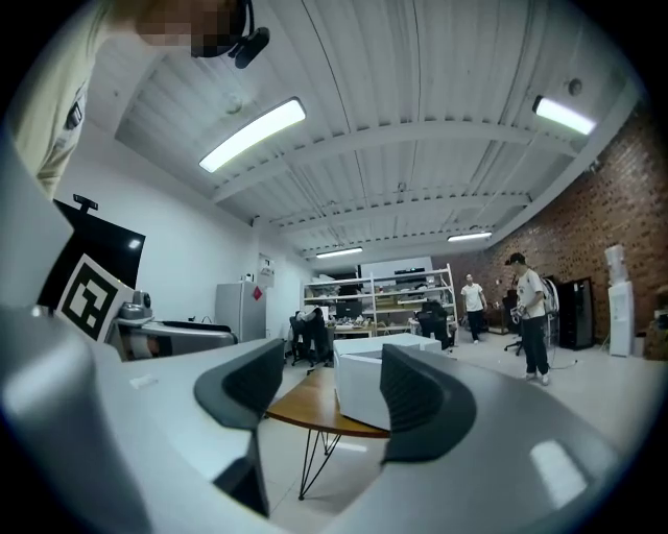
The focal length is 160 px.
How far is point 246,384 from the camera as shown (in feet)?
0.178

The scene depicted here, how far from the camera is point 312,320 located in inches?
96.31

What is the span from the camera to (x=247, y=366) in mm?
57

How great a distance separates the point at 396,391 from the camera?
6.3 cm

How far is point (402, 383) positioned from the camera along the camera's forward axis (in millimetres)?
60
